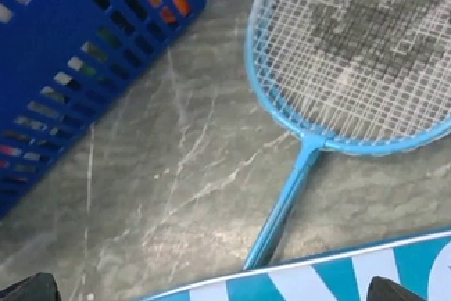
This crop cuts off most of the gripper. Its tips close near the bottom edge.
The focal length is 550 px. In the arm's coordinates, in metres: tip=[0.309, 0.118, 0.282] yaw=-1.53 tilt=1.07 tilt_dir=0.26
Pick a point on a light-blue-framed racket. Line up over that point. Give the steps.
Light-blue-framed racket: pixel (394, 7)
Spot straight below the gripper: (355, 298)
Gap right in the image ~ 0.033 m
Gap up in the image ~ 0.217 m
Image right, in the arm's axes = (cos(yaw), sin(yaw)) = (cos(-1.53), sin(-1.53)) = (0.041, -0.999)
Image up, in the arm's axes = (-sin(yaw), cos(yaw)) = (0.999, 0.041)
Move = gap right * image right + gap up * image up = 0.033 * (0.041, -0.999) + 0.217 * (0.999, 0.041) = (0.218, -0.024) m
New position = tip + move = (0.309, 0.118) + (0.218, -0.024) = (0.527, 0.094) m
Length of the move = sqrt(0.218**2 + (-0.024)**2) = 0.219 m
Lined up already (within 0.02 m)? 0.219 >= 0.02, so no
